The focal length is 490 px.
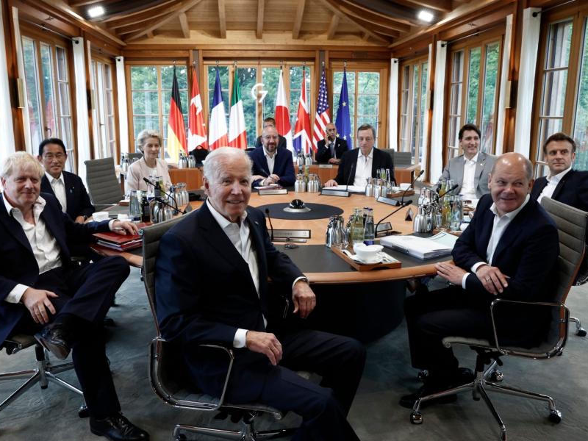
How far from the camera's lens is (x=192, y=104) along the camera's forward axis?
8628 millimetres

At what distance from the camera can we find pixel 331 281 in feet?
6.71

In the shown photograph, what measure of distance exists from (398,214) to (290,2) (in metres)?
6.09

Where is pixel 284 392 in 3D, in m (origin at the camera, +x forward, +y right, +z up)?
(1.61, -0.03, -0.56)

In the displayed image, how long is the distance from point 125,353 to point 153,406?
646 mm

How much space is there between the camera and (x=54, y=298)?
2.08 metres

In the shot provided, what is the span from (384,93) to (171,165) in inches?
183

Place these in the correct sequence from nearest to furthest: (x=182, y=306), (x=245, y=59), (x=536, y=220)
(x=182, y=306)
(x=536, y=220)
(x=245, y=59)

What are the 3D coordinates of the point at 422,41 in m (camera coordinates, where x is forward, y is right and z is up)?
(7.93, 2.04, 2.85)

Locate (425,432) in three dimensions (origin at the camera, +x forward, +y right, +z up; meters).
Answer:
(2.14, 0.57, -0.91)

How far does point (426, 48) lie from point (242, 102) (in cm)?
345

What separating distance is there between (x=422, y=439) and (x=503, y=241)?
2.97 feet

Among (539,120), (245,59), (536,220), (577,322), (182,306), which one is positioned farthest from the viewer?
(245,59)

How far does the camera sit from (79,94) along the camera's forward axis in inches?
267

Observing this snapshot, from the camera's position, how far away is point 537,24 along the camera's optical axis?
5285 mm

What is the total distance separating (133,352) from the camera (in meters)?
2.89

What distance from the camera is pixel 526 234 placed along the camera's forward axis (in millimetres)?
2015

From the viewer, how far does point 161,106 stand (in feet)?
30.4

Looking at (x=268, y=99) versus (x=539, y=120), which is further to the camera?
(x=268, y=99)

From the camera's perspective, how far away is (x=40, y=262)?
7.42 ft

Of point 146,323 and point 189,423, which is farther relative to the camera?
point 146,323

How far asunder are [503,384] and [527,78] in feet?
13.1

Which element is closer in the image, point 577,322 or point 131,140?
point 577,322
